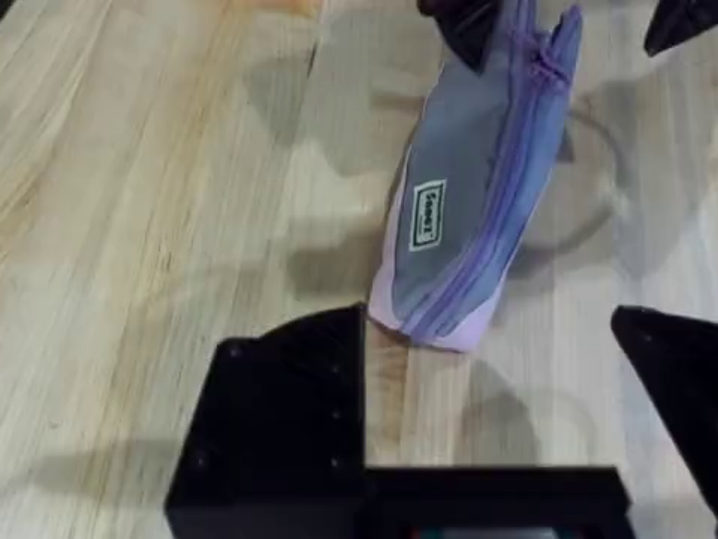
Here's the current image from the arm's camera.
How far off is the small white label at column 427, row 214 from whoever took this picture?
0.296 metres

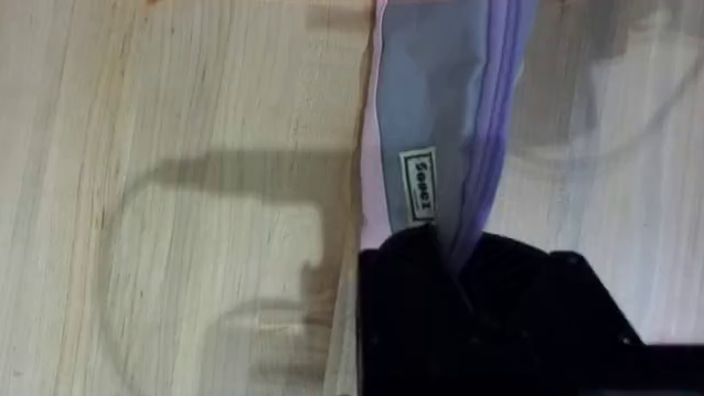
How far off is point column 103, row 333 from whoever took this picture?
0.238 metres

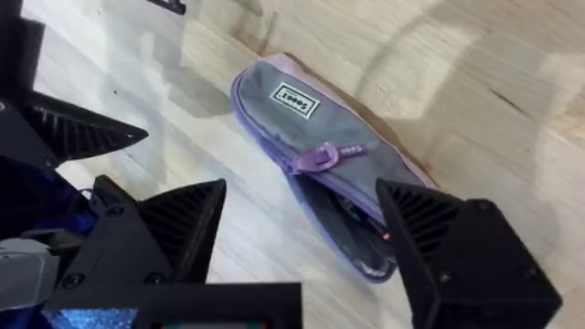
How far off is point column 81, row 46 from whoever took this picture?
0.440 metres

